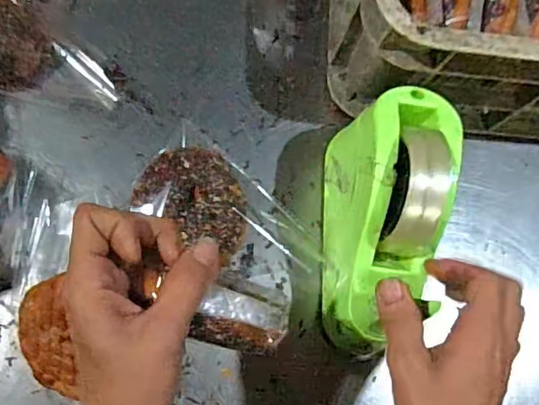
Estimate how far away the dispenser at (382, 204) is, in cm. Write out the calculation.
Edges: (407, 86), (356, 353)
Real span ≈ 21.8 cm
Span in pixels = sqrt((407 - 356)^2 + (353 - 86)^2) = 272 px
Focal length ≈ 530 px
Distance = focal length * real span / span in pixels = 530 * 21.8 / 272 = 42.5 cm
